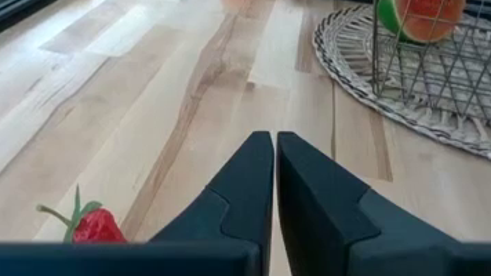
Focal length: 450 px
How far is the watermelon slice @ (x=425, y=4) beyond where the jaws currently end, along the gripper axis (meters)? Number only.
0.316

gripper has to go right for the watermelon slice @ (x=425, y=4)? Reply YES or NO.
YES

